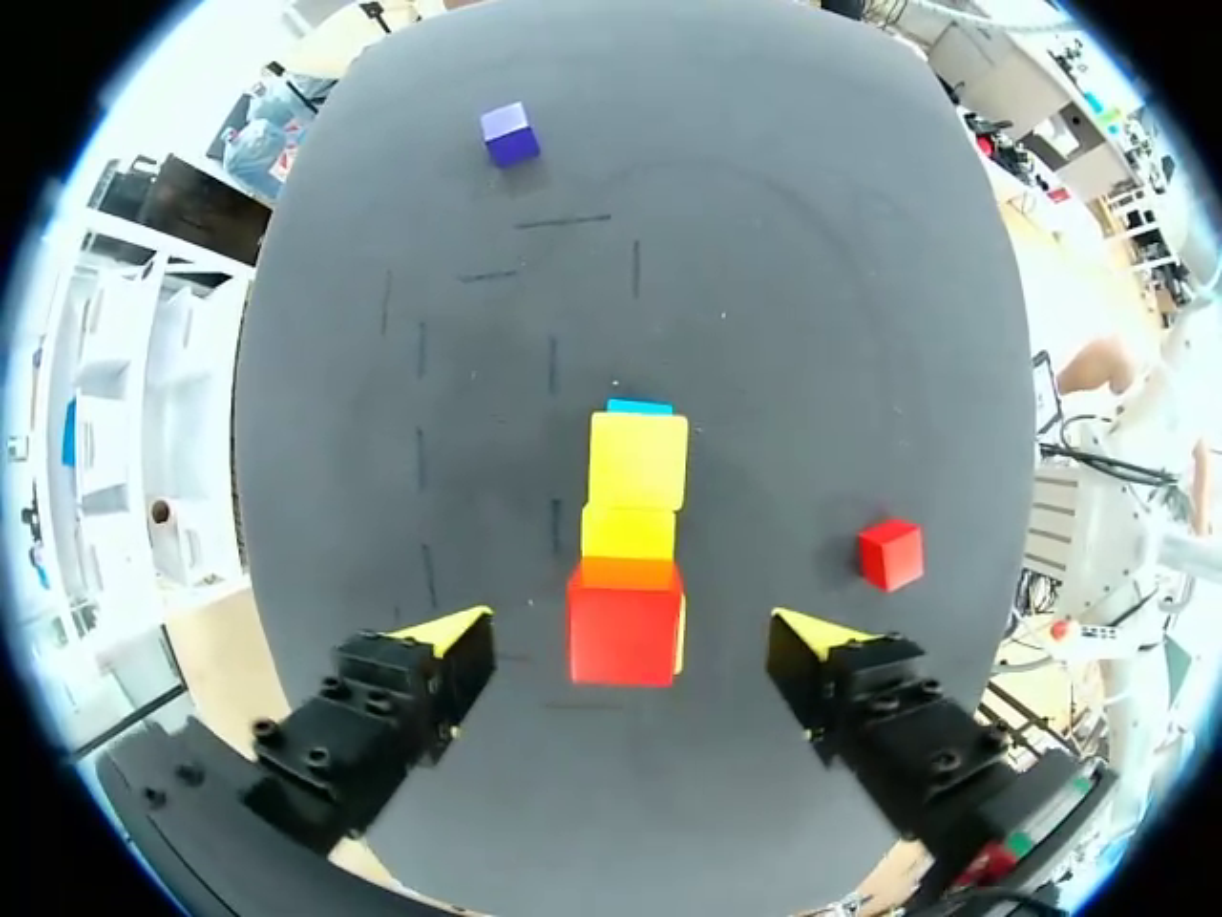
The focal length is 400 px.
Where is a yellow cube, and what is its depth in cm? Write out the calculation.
Pixel: (638, 449)
Opposite edges: (591, 458), (686, 464)
Size in the image = sqrt((686 - 591)^2 + (464 - 458)^2) = 95 px
Actual size: about 3.0 cm
Distance = focal length * actual size / size in the image = 400 * 3.0 / 95 = 12.6 cm
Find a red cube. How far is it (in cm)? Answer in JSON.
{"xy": [888, 545], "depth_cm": 18.3}
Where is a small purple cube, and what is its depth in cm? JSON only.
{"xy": [510, 142], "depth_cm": 18.2}
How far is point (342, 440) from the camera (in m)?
0.220
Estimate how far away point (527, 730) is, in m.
0.229
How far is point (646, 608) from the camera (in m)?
0.100
